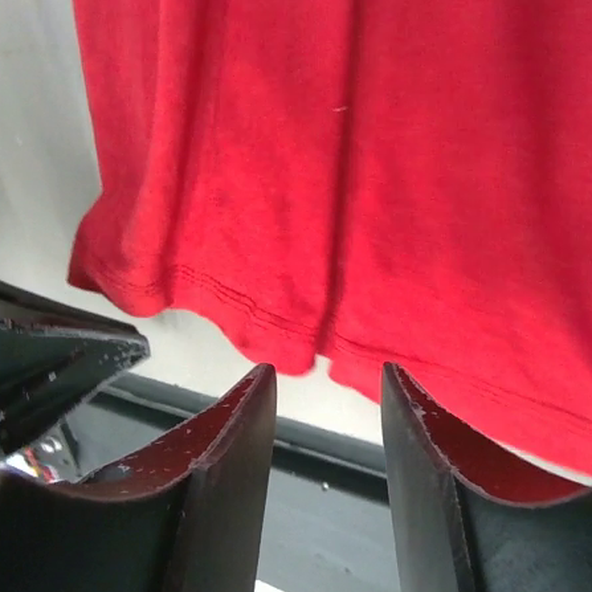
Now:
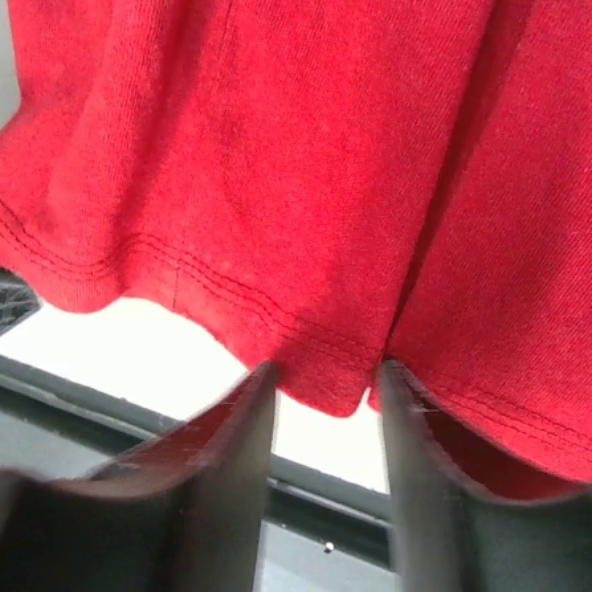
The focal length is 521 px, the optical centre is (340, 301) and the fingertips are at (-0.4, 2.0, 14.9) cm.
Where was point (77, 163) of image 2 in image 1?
[135, 224]
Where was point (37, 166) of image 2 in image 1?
[113, 227]
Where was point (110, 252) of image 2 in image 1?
[158, 277]
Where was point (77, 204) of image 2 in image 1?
[137, 249]
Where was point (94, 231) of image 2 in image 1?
[148, 265]
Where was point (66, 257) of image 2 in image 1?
[132, 282]
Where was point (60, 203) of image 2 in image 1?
[127, 249]
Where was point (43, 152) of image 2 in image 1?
[116, 219]
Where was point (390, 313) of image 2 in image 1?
[322, 304]
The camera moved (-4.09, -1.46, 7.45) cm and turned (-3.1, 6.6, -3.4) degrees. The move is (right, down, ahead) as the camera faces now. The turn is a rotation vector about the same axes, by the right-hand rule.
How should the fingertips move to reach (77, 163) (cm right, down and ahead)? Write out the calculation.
Match in image 1: (135, 224)
Lens distortion: small, but the point shifts too little to triangulate reliably
Estimated depth ≈ 13.0 cm
Right of the camera = (x - centre x) × depth / focal length = (77 - 340) × 13.0 / 521 = -6.6 cm
Down from the camera = (y - centre y) × depth / focal length = (163 - 301) × 13.0 / 521 = -3.4 cm
Offset = (right, down, depth) - fingertips = (-6.6, -3.4, 13.0) - (-0.4, 2.0, 14.9) = (-6.2, -5.4, -1.9) cm
Is that point where the fingertips would close? no
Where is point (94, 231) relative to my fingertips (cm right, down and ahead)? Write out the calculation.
Match in image 1: (148, 265)
Lens distortion: small, but the point shifts too little to triangulate reliably
Estimated depth ≈ 13.9 cm
Right of the camera = (x - centre x) × depth / focal length = (94 - 340) × 13.9 / 521 = -6.6 cm
Down from the camera = (y - centre y) × depth / focal length = (231 - 301) × 13.9 / 521 = -1.9 cm
Offset = (right, down, depth) - fingertips = (-6.6, -1.9, 13.9) - (-0.4, 2.0, 14.9) = (-6.2, -3.9, -1.0) cm
Is that point where the fingertips would close? no
